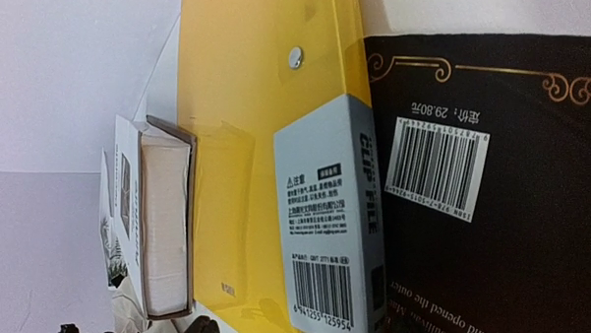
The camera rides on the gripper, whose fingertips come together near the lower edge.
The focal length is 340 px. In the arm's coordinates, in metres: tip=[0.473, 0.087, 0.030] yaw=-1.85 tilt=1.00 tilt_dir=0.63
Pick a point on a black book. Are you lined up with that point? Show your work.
Black book: pixel (531, 249)
Spot straight below the gripper: (316, 329)
Gap right in the image ~ 0.056 m
Gap up in the image ~ 0.027 m
Image right, in the arm's axes = (cos(yaw), sin(yaw)) = (cos(-1.85), sin(-1.85)) = (-0.276, -0.961)
Image up, in the arm's axes = (-sin(yaw), cos(yaw)) = (0.961, -0.276)
Move = gap right * image right + gap up * image up = 0.056 * (-0.276, -0.961) + 0.027 * (0.961, -0.276) = (0.010, -0.061) m
New position = tip + move = (0.473, 0.087) + (0.010, -0.061) = (0.483, 0.026) m
Length of the move = sqrt(0.010**2 + (-0.061)**2) = 0.062 m
Lined up (within 0.02 m)? 0.062 >= 0.02, so no
